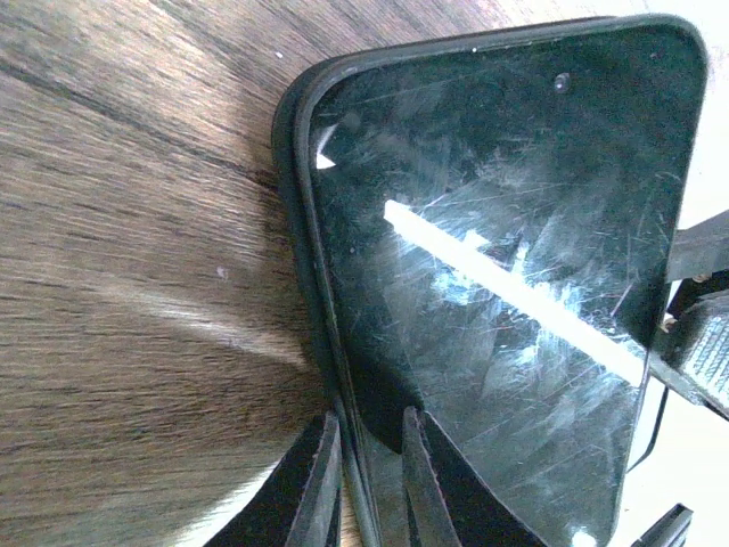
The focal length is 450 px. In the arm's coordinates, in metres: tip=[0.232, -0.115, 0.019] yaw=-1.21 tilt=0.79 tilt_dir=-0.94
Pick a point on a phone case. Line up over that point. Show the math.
Phone case: at (297, 228)
Where the gripper would land: (371, 440)
Gap right in the image ≈ -0.014 m
Gap up in the image ≈ 0.046 m
Image right, in the arm's axes = (cos(yaw), sin(yaw)) = (cos(-1.21), sin(-1.21)) = (0.353, -0.936)
Image up, in the arm's axes = (-sin(yaw), cos(yaw)) = (0.936, 0.353)
Move = gap right · image right + gap up · image up = -0.014 · (0.353, -0.936) + 0.046 · (0.936, 0.353) = (0.038, 0.029) m
Target = tip + move = (0.232, -0.115) + (0.038, 0.029) = (0.270, -0.086) m
Distance to move = √(0.038² + 0.029²) = 0.048 m
Lined up to begin with (within 0.02 m)? 0.048 ≥ 0.02, so no
